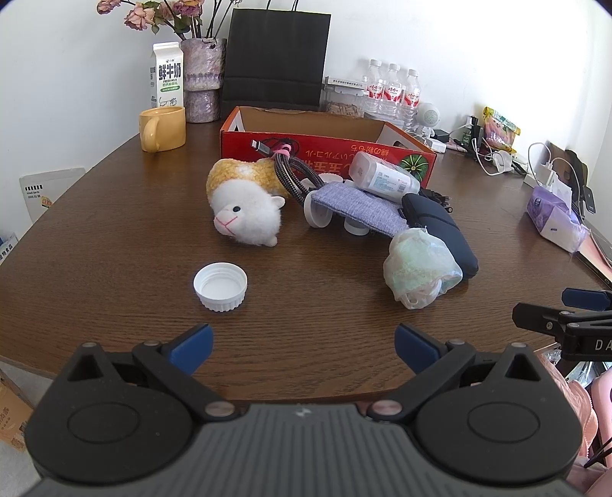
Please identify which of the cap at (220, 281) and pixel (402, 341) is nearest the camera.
pixel (402, 341)
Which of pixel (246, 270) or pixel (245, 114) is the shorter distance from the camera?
pixel (246, 270)
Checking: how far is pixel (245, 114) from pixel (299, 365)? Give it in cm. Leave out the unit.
51.5
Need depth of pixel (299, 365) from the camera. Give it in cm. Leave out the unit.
18.0
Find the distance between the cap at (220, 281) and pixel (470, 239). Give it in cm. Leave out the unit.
32.1
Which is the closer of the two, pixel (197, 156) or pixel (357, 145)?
pixel (357, 145)
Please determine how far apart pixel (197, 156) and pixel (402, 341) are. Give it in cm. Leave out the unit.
46.2
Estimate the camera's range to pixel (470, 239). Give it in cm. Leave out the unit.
34.2
